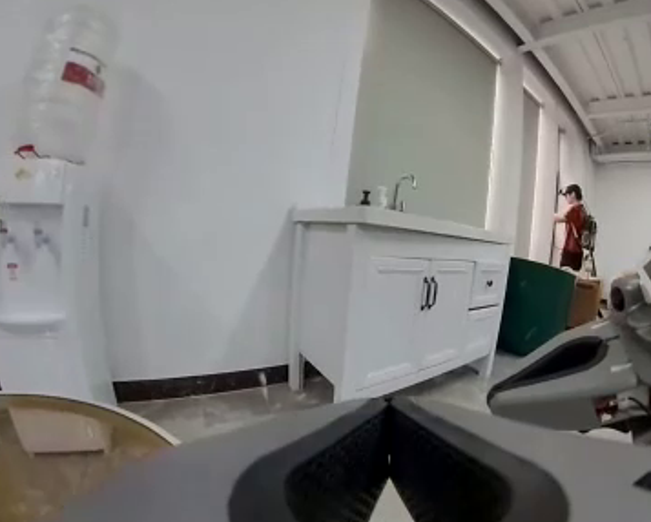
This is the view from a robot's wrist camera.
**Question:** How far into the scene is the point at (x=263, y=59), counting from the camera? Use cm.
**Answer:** 105.2 centimeters

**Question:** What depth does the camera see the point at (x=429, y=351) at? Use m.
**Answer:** 1.010 meters

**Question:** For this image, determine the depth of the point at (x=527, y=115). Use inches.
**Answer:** 90.0 inches

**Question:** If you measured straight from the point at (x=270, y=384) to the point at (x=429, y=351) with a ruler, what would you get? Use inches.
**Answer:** 29.1 inches

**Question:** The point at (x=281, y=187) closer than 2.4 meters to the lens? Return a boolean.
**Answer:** true

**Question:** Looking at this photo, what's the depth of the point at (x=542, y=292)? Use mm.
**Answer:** 1446 millimeters

